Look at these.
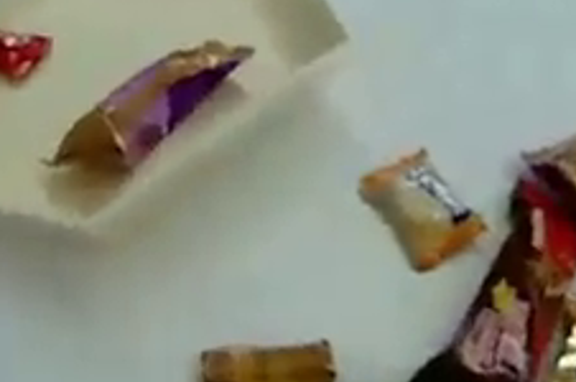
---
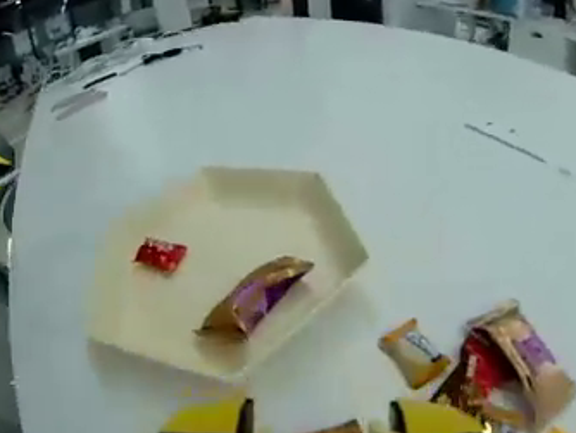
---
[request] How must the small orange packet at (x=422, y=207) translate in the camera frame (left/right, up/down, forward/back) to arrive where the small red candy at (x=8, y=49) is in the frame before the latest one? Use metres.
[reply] 0.179 left / 0.076 up / 0.057 forward
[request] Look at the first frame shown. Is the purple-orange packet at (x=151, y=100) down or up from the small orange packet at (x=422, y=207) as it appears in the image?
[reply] up
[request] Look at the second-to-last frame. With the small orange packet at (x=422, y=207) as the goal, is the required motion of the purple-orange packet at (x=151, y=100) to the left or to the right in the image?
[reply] right
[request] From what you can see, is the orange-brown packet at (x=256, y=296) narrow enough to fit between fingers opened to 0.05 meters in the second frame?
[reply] Yes.
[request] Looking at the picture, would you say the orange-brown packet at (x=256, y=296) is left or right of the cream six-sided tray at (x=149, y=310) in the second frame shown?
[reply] right
